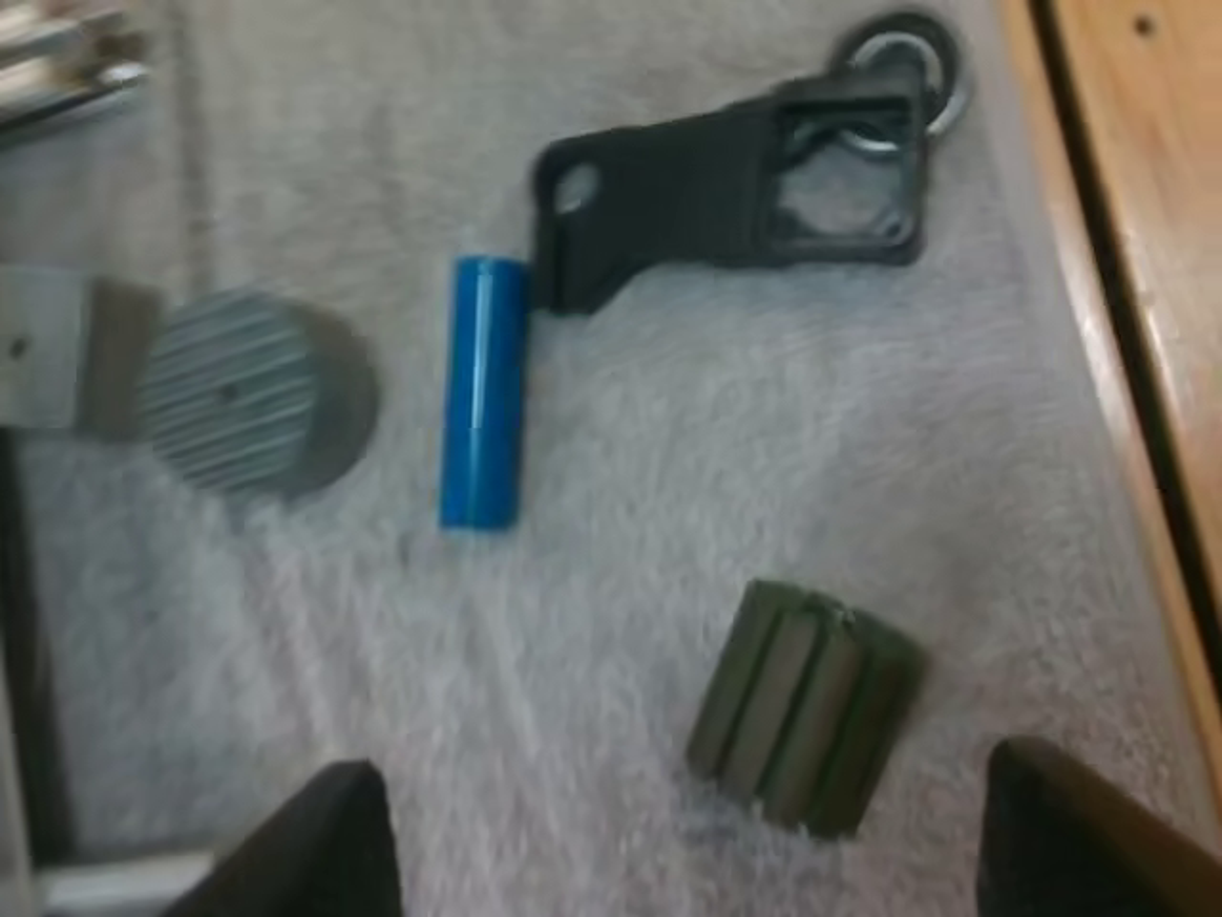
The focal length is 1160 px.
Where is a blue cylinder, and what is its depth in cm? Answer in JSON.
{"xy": [482, 449], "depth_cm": 27.7}
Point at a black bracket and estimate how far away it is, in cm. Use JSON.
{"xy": [631, 199], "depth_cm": 27.0}
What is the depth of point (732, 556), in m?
0.273
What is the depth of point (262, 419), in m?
0.281
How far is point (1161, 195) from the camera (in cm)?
24.5
